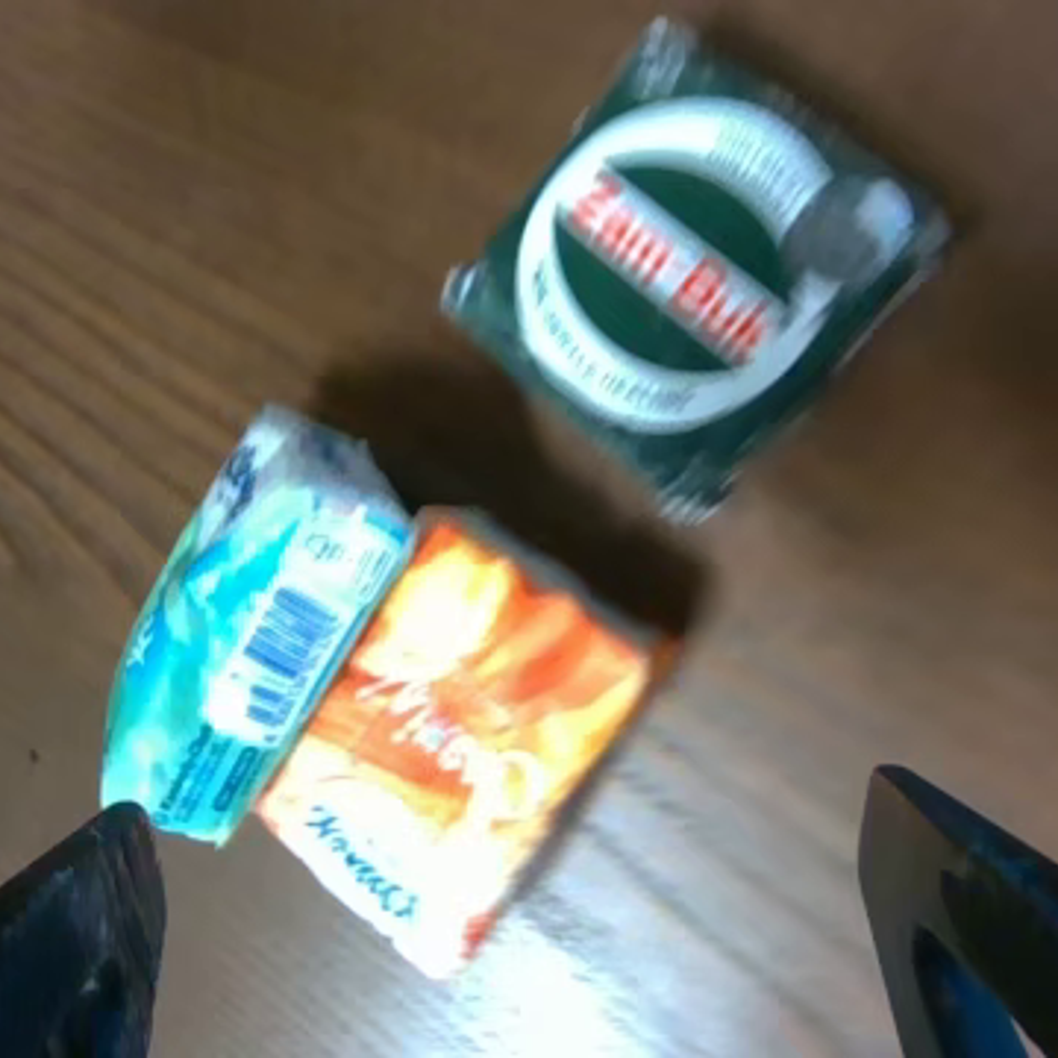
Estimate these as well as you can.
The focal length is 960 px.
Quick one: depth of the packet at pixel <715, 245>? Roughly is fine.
~16 cm
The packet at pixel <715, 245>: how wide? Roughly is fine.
~6 cm
